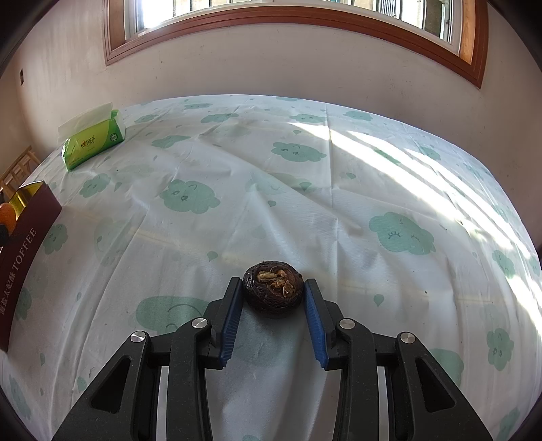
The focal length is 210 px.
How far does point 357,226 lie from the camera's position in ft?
0.527

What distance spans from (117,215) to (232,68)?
647mm

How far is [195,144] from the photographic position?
0.247 m

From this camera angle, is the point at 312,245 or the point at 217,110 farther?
the point at 217,110

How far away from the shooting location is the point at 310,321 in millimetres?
96

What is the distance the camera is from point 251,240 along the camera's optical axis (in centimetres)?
15.2

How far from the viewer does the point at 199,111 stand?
1.143 feet

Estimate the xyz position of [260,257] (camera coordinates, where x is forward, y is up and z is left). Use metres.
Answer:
(0.142, -0.019, 0.008)

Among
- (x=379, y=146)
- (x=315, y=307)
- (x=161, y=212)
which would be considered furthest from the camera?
(x=379, y=146)

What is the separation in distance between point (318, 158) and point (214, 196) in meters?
0.127

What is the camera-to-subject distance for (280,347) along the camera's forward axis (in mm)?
104

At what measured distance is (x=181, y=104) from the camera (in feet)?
1.287

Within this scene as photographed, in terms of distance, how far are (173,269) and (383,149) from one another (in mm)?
307

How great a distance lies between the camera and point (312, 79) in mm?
522

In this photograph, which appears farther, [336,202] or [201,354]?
[336,202]

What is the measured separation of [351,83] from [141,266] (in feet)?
2.290

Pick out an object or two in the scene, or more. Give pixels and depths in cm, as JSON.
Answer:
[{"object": "cloth", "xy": [305, 204], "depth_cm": 17.4}]

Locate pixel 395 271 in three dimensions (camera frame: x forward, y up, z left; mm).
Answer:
(133, -31, -92)
